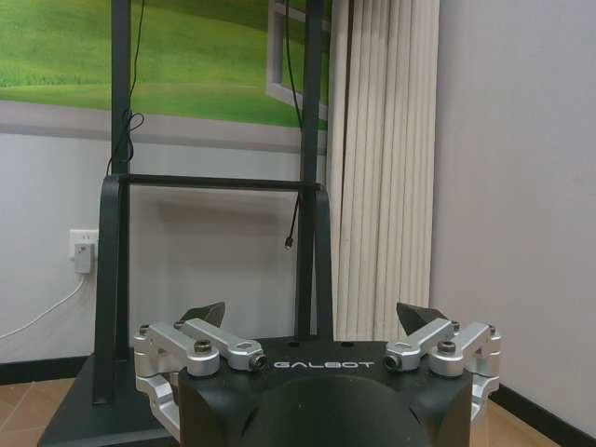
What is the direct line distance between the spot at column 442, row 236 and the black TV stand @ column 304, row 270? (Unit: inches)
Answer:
18.8 inches
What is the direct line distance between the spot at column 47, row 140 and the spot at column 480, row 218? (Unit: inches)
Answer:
47.9 inches
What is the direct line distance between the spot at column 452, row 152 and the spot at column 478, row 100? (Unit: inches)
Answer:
6.6 inches
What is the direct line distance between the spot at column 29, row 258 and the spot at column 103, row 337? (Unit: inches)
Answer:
15.4 inches
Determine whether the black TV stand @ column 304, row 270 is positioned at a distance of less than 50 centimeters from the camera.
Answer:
no
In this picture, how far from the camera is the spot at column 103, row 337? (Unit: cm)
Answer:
77.9 centimeters
